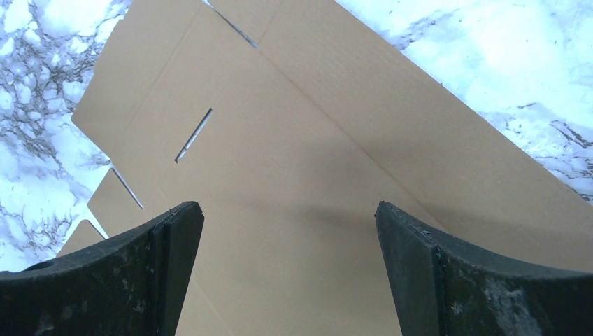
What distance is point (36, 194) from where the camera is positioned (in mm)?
355

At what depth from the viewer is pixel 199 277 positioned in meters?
0.26

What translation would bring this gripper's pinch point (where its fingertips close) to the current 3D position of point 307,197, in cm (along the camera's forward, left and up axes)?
(7.2, -1.2, -0.1)

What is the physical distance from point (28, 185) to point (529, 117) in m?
0.50

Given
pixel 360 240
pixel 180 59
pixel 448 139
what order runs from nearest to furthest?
pixel 448 139, pixel 360 240, pixel 180 59

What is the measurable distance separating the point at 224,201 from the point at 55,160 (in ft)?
0.77

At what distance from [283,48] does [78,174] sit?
264 mm

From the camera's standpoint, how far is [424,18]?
0.621 ft

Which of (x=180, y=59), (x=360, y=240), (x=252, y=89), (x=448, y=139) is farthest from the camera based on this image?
(x=180, y=59)

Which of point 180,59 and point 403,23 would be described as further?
point 180,59

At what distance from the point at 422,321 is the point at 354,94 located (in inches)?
5.90

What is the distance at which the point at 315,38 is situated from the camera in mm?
217

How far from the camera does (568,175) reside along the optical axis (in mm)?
163

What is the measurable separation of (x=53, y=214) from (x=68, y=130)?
0.323 feet

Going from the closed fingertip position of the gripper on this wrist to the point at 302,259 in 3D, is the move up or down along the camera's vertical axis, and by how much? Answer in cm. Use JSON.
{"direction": "down", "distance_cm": 4.7}

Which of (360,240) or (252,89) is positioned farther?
(252,89)

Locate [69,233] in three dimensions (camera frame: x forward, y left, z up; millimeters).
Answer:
(331, 253, -70)

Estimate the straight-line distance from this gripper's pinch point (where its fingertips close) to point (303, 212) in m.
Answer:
0.07

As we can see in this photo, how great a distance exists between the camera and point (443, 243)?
3.52 inches

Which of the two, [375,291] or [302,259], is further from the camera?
[302,259]

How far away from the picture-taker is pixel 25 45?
0.36 m

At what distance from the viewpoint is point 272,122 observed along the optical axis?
0.760 feet

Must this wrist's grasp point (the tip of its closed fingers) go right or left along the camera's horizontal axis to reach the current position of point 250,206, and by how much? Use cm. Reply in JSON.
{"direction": "left", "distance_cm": 3.2}

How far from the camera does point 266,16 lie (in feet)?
0.76

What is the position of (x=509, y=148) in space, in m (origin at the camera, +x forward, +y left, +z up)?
(0.173, -0.121, 0.013)

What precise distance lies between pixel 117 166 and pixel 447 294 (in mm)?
312

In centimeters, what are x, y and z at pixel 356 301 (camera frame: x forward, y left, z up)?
(20.9, -4.0, -9.1)
